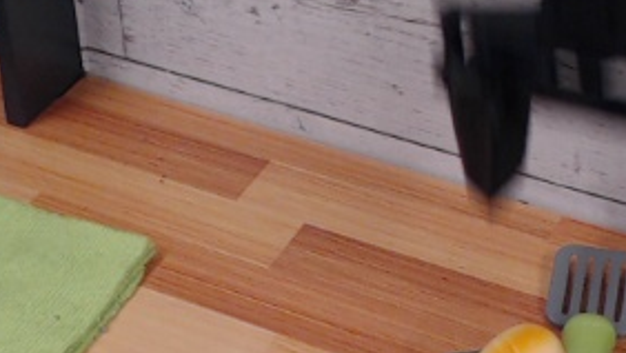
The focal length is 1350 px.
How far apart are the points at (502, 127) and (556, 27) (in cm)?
4.9
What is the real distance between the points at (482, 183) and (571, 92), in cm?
4.6
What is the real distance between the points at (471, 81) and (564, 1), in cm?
4.3
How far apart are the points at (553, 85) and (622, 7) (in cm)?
4.2
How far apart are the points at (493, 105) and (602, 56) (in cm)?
4.2
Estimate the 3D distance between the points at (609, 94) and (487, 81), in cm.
3.7
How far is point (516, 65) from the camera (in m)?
0.421
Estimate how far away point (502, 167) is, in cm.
44.8
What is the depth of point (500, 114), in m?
0.428
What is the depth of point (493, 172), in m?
0.441
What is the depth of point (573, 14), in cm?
38.5
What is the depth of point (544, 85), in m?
0.415
